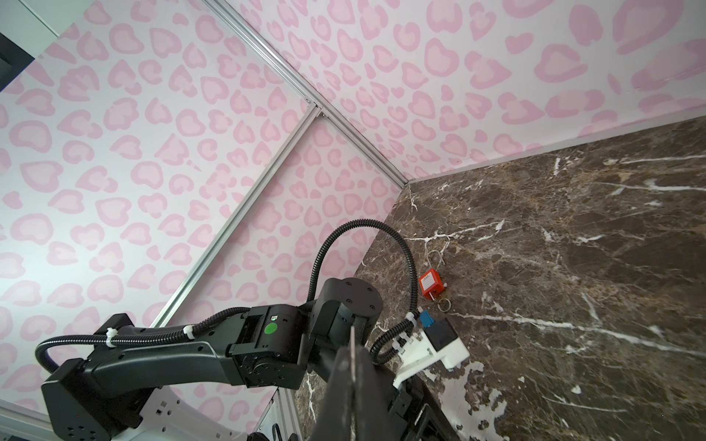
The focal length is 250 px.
farther from camera: the spot at pixel 368,415 than the spot at pixel 548,314?
Answer: no
Can you tell how far the spot at pixel 424,234 is from the camera? Roughly is fine. Say it as you would aloud.
Answer: twenty-four inches
Along the viewing direction, how far away is the spot at pixel 266,413? Roughly is fine. Say it as you would aloud.
Answer: twenty-nine inches
Tell me the distance between the camera and the spot at pixel 227,214. Roughly is fine. Say it as you would aloud.
Answer: twenty-nine inches
camera to the spot at pixel 293,139 distance pls
Roughly is fine. Say it as you would aloud.
Answer: thirty inches
What's the distance from my viewpoint to the spot at pixel 476,367? Roughly is fine. Say it as you would aloud.
Answer: fourteen inches
Please compute the straight-line distance between the spot at pixel 424,234 and the spot at pixel 227,214. Roughly is fine. Say it as you would aloud.
Answer: twenty-two inches
